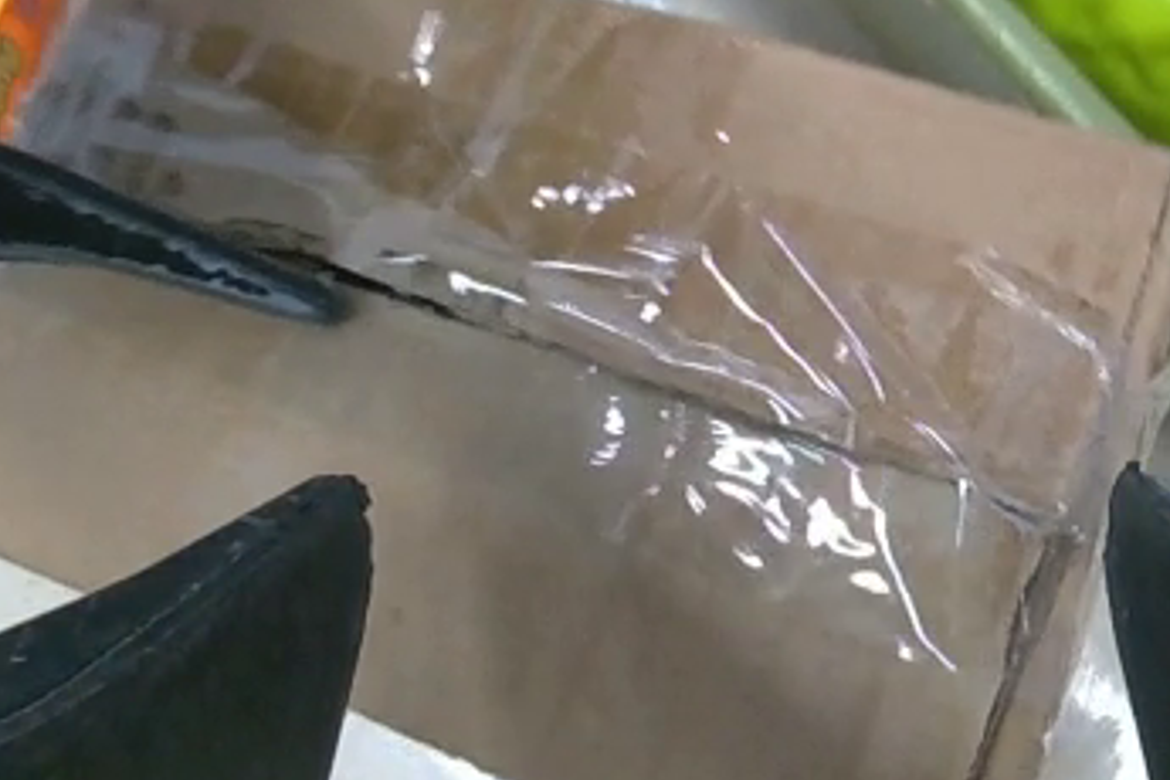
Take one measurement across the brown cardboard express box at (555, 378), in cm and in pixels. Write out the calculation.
Physical size ≈ 10.3 cm
Edge pixels: (399, 726), (713, 27)
Size in pixels = √((713 − 399)² + (726 − 27)²) = 766 px
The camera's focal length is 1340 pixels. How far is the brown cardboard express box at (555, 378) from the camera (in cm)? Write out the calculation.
Depth = focal length × physical size / size in pixels = 1340 × 10.3 / 766 = 18.0 cm
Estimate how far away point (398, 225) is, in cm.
18.4
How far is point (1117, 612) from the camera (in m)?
0.148
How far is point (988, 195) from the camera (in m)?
0.173
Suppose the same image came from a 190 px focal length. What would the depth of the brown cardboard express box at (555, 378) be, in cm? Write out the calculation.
Depth = focal length × physical size / size in pixels = 190 × 10.3 / 766 = 2.6 cm
